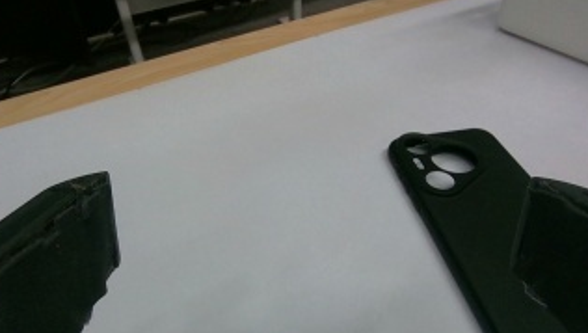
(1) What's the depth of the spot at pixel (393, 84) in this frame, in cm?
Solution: 36.5 centimeters from the camera.
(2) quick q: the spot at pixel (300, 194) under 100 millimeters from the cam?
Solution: no
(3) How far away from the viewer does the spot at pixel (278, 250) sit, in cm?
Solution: That's 22.9 centimeters.
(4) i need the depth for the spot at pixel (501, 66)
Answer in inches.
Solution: Roughly 15.2 inches from the viewpoint.
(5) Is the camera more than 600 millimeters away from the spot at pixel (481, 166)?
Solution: no
